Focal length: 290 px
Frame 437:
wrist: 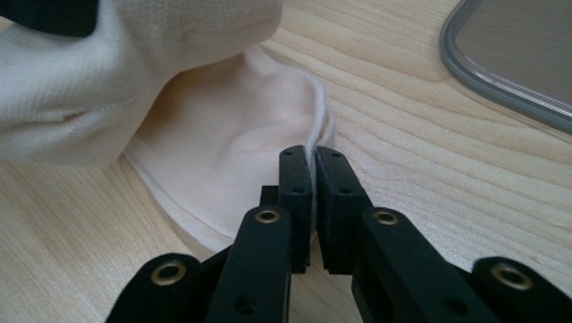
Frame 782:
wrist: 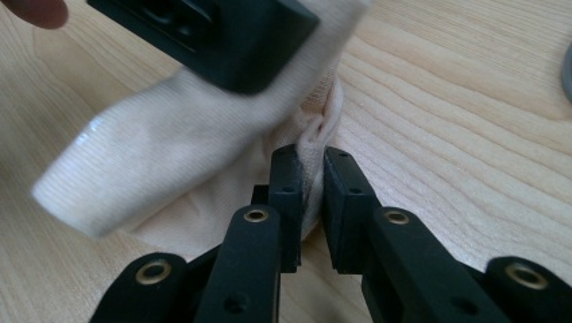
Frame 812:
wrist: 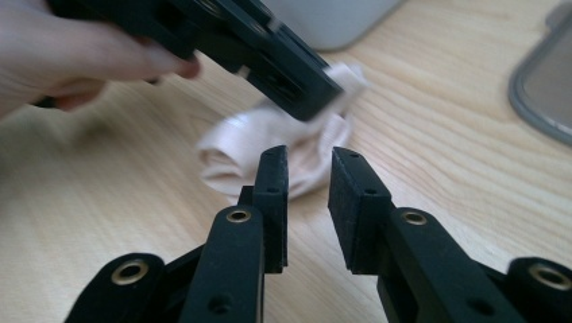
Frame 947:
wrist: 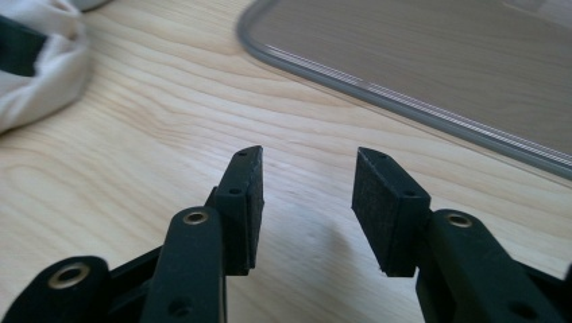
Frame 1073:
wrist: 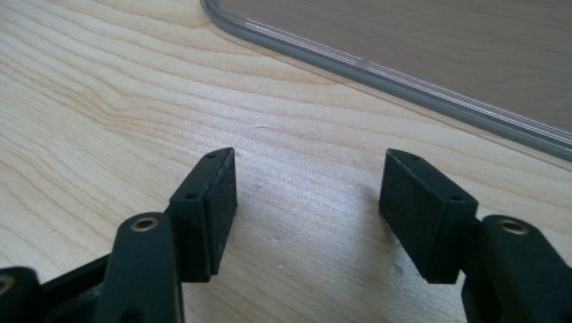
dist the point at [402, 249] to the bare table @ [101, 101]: 13.9 cm.
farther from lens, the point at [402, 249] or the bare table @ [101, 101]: The bare table @ [101, 101].
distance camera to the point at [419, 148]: 11.9 cm.
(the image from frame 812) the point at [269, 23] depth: 13.3 cm.
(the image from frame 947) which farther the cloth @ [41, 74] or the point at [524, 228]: The cloth @ [41, 74].
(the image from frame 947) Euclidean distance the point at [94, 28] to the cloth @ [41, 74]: 6.9 cm.
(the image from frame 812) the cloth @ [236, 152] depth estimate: 11.0 cm.
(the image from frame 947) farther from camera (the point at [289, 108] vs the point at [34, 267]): The point at [289, 108].
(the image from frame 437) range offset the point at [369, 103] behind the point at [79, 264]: 2.6 cm.
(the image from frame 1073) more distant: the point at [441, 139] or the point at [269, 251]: The point at [441, 139].
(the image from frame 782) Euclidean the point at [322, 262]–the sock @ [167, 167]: 6.4 cm.
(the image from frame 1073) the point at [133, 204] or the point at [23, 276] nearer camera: The point at [23, 276].
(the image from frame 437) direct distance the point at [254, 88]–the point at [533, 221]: 12.3 cm.
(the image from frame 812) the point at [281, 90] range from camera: 12.6 cm.
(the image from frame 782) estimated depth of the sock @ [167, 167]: 6.6 cm.
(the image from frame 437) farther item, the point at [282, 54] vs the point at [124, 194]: The point at [282, 54].
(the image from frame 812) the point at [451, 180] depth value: 14.6 cm.
